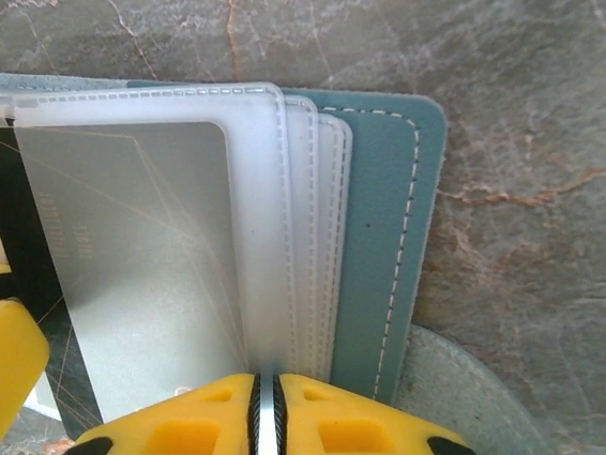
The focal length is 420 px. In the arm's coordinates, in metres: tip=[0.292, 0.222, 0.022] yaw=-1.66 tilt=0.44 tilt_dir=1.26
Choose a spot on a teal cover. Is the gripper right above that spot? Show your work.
Teal cover: pixel (381, 217)
Spot straight below the gripper: (269, 391)
Offset right in the picture ≈ 0.020 m
Offset up in the picture ≈ 0.043 m
Picture right, in the arm's axes = (cos(yaw), sin(yaw)) = (cos(-1.66), sin(-1.66)) = (-0.089, -0.996)
Picture up, in the arm's axes = (-sin(yaw), cos(yaw)) = (0.996, -0.089)
Move = offset right · picture right + offset up · picture up = 0.020 · (-0.089, -0.996) + 0.043 · (0.996, -0.089) = (0.041, -0.024) m
Target = tip + move = (0.292, 0.222) + (0.041, -0.024) = (0.333, 0.198) m
Length of the move = √(0.041² + (-0.024)²) = 0.048 m
Lined up (within 0.02 m)? 0.048 ≥ 0.02, so no
